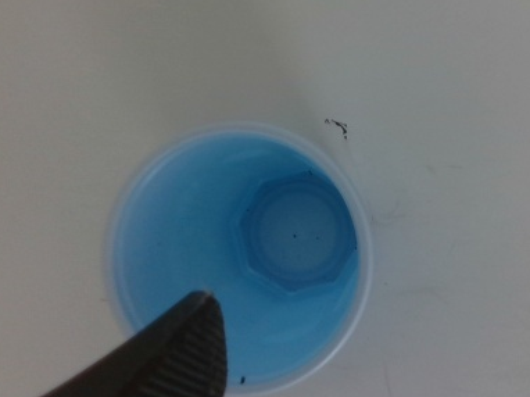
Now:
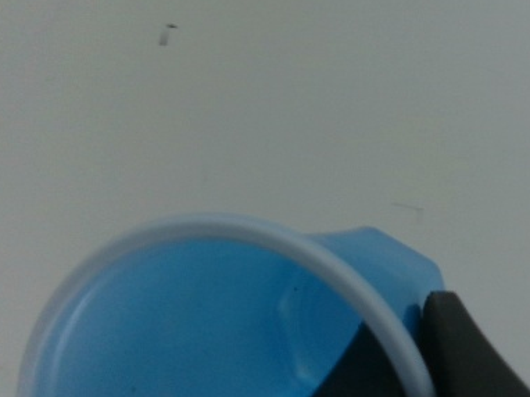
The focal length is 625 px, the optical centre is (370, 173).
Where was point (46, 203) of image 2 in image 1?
out of view
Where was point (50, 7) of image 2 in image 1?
out of view
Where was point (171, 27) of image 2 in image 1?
out of view
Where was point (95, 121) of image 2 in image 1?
out of view
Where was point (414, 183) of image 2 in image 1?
hidden
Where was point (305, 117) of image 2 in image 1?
out of view
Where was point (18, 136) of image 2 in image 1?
out of view
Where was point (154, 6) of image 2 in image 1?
out of view
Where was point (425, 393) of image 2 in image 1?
on the gripper
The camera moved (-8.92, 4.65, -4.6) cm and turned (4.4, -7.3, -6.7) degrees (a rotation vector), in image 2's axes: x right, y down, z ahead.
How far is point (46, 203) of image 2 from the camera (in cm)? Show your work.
Same point in image 1: out of view, so can't triangulate
Depth by eye ≈ 33.8 cm
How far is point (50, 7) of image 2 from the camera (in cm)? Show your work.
Same point in image 1: out of view, so can't triangulate
Depth by eye ≈ 35.2 cm
